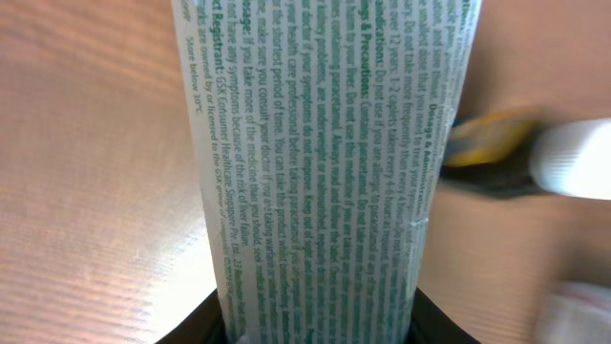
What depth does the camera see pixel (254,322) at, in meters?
0.065

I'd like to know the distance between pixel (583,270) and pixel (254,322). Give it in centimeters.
31.0

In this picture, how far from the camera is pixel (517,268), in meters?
0.243

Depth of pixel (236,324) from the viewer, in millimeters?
66

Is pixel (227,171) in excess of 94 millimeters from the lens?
no

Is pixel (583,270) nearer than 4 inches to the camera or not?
no

